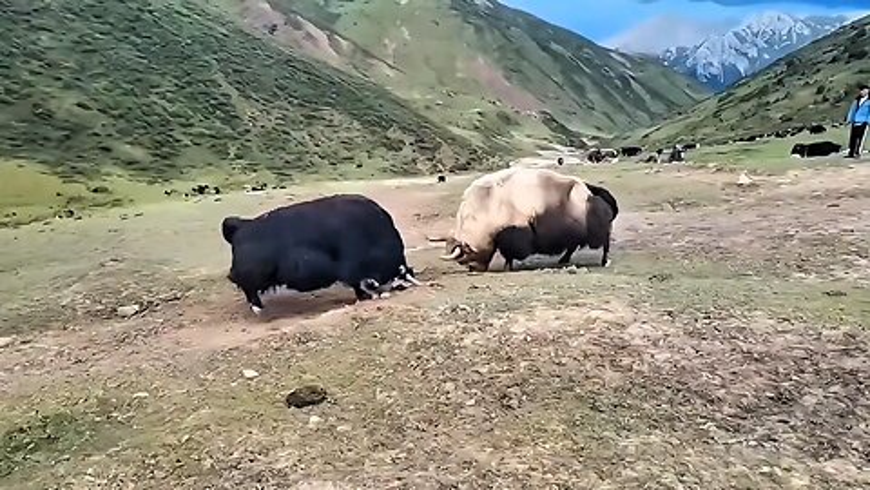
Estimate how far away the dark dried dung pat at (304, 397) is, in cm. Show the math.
Opposite edges: (285, 400), (327, 392)
Real size ~ 31.4 cm
Size in pixels = sqrt((327 - 285)**2 + (400 - 392)**2) = 43 px
Focal length ~ 950 px
Distance from the camera = focal length * real size / size in pixels = 950 * 31.4 / 43 = 693.7 cm
